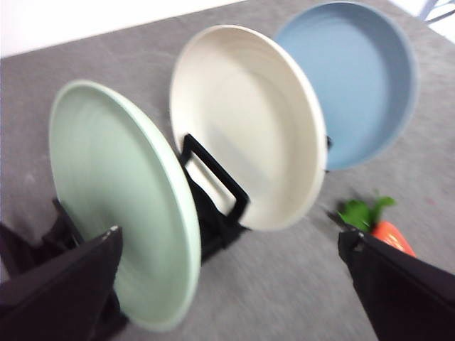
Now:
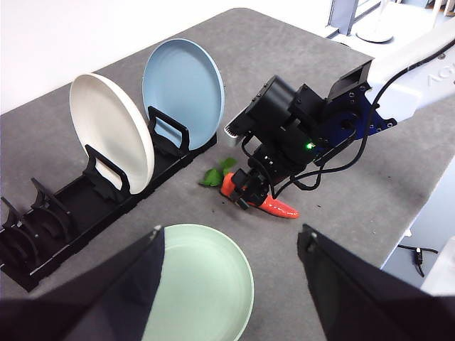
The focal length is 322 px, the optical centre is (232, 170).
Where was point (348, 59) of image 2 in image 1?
out of view
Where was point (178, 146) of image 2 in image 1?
hidden
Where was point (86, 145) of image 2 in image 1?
[187, 135]
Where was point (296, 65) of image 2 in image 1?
[431, 73]
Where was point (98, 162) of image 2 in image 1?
[194, 162]
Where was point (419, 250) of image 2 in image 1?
out of view
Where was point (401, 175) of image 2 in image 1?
out of view
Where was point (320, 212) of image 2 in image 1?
out of view
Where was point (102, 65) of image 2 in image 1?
[184, 11]
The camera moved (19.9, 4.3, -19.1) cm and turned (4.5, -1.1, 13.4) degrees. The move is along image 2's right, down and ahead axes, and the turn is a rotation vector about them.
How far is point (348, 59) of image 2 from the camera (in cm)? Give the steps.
Same point in image 1: out of view, so can't triangulate
Depth ≈ 89.2 cm
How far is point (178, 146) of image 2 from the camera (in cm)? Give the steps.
Same point in image 1: hidden, so can't triangulate
Depth ≈ 62.3 cm
